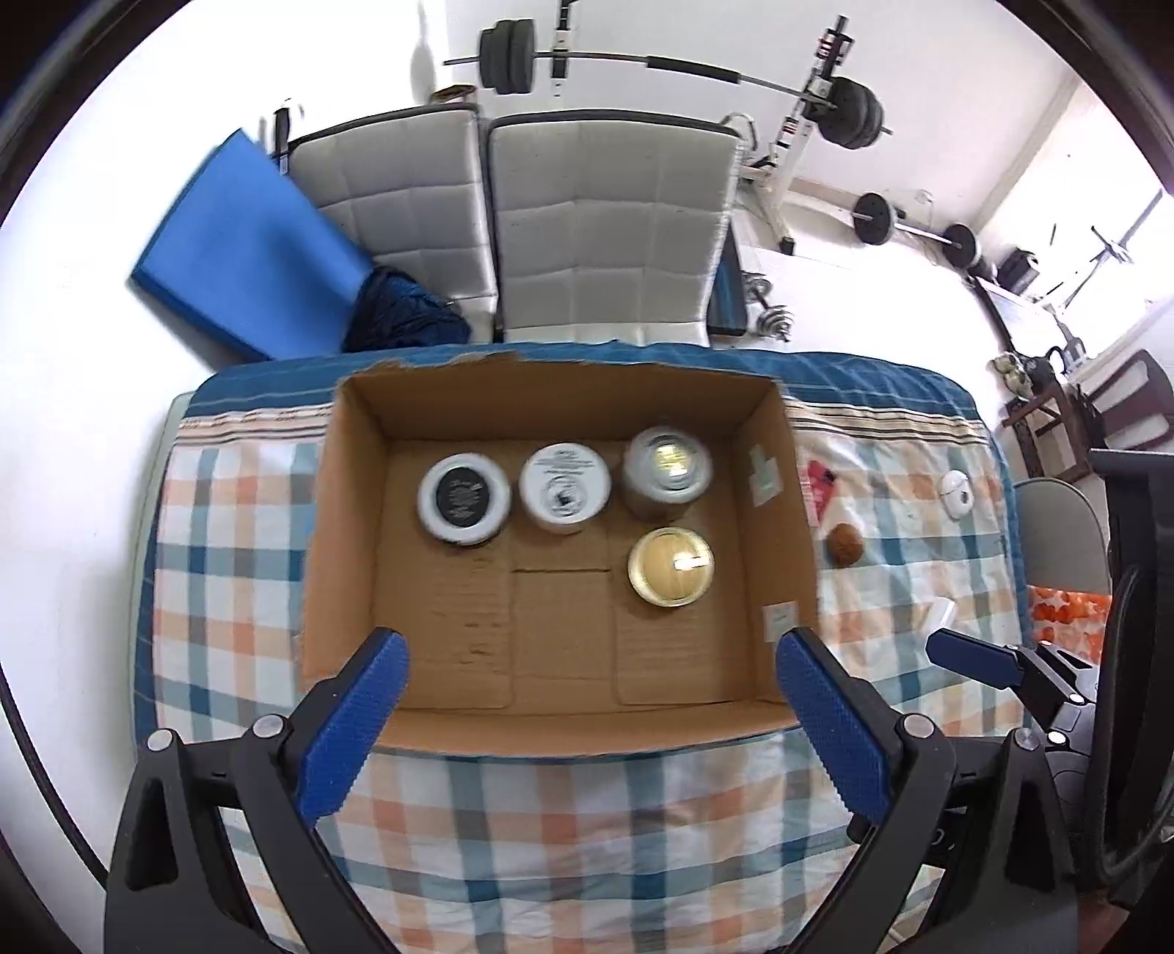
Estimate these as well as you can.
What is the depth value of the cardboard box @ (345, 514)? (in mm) ~284 millimeters
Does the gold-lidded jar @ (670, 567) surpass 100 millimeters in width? no
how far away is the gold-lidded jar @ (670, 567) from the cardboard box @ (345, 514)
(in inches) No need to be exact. ~9 inches
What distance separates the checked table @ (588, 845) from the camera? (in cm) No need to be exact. ~28 centimeters
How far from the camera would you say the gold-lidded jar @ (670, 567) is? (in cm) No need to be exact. ~33 centimeters
